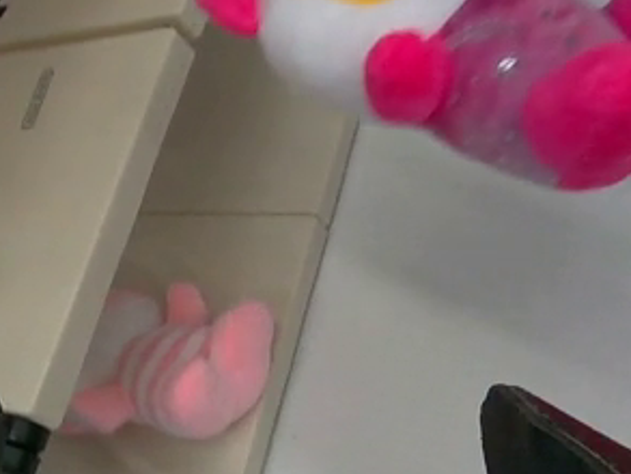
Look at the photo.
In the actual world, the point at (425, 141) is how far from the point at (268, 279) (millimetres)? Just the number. 163
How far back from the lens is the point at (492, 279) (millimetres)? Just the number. 583
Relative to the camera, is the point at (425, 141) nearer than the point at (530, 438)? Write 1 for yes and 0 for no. 0
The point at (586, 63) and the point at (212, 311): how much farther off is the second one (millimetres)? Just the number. 361
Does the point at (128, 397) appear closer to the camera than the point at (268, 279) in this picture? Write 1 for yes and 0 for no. 1
